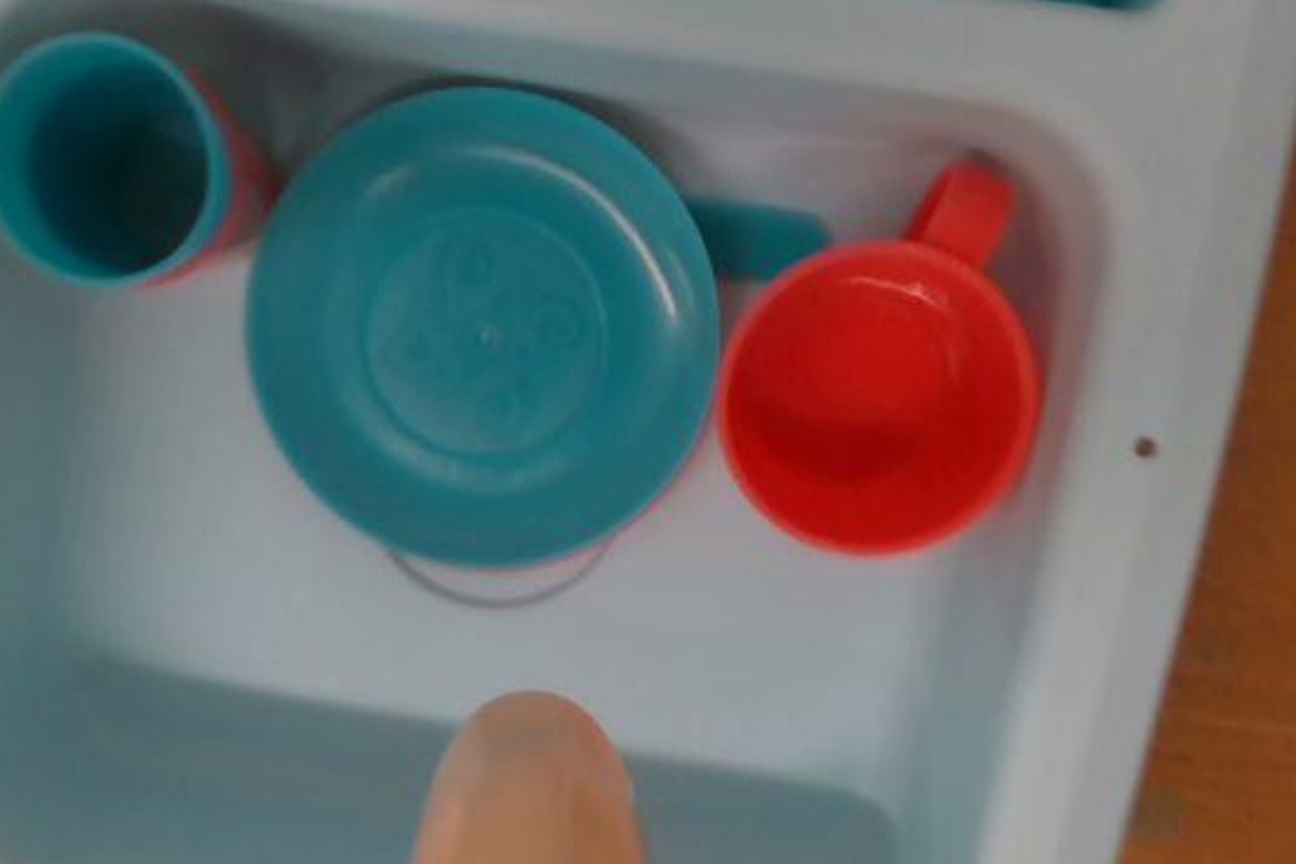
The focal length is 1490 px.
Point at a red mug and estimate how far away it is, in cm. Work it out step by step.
Pixel: (882, 386)
Opposite edges: (740, 487), (1015, 310)
Size in the image = √((1015 − 740)² + (487 − 310)²) = 327 px
True size ≈ 7.3 cm
Distance from the camera = focal length × true size ÷ size in the image = 1490 × 7.3 ÷ 327 = 33.3 cm
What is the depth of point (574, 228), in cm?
37.1
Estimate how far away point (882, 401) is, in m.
0.36
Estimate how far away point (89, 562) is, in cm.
40.4
